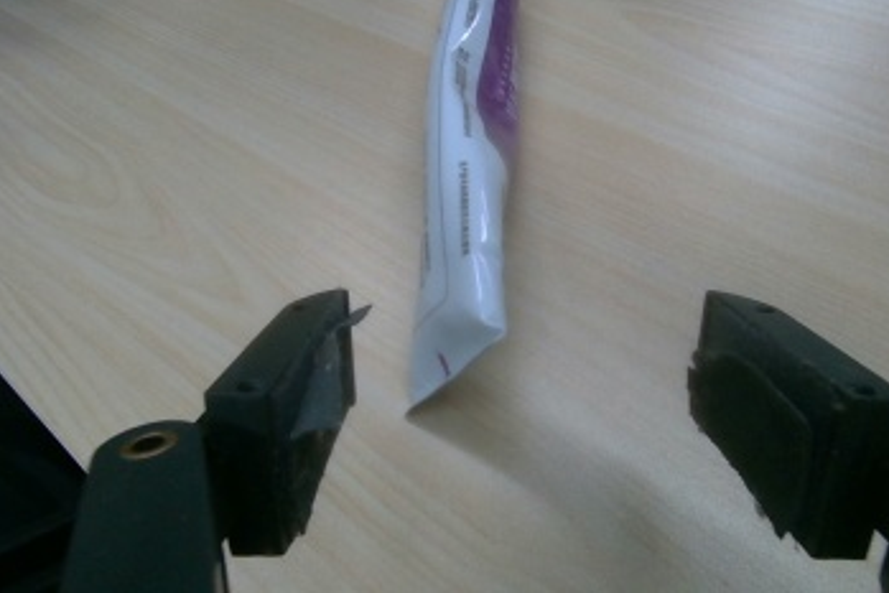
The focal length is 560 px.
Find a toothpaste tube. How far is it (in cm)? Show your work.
Position in the image: (472, 123)
Opposite edges: (427, 191), (505, 195)
Apparent size = √((505 - 427)² + (195 - 191)²) = 78 px
Physical size ≈ 2.2 cm
Distance = focal length · physical size / apparent size = 560 · 2.2 / 78 = 15.8 cm
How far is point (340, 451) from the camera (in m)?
0.15
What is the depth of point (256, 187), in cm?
20.5
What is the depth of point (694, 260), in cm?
16.9
